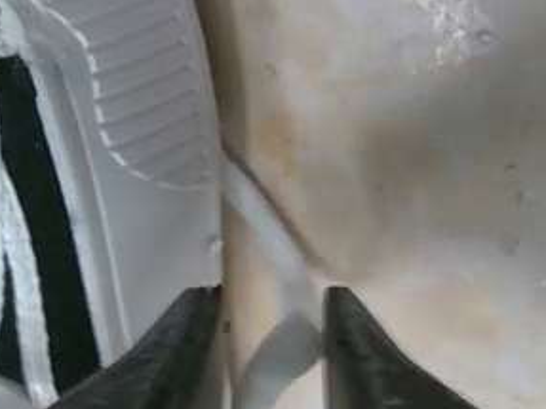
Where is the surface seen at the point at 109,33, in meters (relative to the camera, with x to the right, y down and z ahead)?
(-0.027, -0.029, 0.139)

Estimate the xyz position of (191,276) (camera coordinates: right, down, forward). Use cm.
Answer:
(-1.7, 1.5, 17.3)

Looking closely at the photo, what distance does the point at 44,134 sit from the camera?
142mm

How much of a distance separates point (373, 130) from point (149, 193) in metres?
0.043

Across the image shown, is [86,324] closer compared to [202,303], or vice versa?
[202,303]

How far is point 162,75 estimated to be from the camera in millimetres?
148

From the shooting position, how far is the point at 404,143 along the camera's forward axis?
14.4 cm

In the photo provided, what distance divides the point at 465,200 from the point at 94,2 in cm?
7.1

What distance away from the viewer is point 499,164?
135mm

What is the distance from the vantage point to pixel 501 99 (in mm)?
129

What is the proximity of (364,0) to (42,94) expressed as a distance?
55 millimetres

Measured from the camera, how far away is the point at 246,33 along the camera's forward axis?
0.154m

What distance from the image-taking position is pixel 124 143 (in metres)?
0.146

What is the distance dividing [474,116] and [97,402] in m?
0.076

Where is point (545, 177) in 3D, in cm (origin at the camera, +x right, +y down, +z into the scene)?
(4.4, -0.4, 13.1)

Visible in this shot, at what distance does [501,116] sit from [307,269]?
0.061 meters

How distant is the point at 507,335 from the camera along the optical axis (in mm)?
152

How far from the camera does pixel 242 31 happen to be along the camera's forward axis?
0.154 m
